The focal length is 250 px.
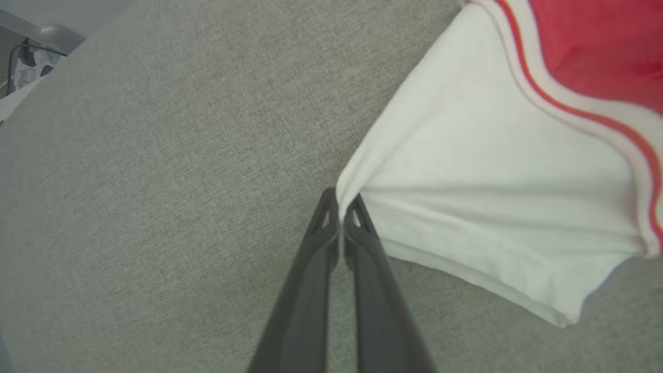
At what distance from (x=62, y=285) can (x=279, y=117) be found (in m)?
0.193

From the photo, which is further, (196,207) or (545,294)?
(196,207)

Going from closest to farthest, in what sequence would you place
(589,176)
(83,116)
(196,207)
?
(589,176) < (196,207) < (83,116)

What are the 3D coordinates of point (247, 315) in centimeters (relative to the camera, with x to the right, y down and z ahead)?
(-4.4, 7.3, 13.3)

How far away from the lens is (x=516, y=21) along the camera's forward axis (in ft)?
0.376

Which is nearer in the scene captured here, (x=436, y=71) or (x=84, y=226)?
(x=436, y=71)

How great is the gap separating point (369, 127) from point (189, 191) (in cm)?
10.7

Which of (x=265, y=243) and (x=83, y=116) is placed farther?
(x=83, y=116)

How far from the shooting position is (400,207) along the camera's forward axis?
0.120 meters

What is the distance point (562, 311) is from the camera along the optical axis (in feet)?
0.355

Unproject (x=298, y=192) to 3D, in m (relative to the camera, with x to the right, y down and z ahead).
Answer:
(-0.017, 0.008, 0.131)

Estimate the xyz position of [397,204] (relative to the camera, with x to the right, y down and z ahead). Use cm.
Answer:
(3.2, 1.3, 12.0)

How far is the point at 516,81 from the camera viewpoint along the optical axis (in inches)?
4.57

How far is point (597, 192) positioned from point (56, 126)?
328mm

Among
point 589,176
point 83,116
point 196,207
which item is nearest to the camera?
point 589,176

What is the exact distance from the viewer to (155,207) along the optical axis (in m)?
0.147

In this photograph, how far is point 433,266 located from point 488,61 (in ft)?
0.332

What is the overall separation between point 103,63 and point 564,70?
0.278 m

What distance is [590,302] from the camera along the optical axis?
10.8cm

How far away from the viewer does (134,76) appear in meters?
0.161

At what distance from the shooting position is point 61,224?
0.542 feet

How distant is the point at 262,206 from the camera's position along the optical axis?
0.441ft
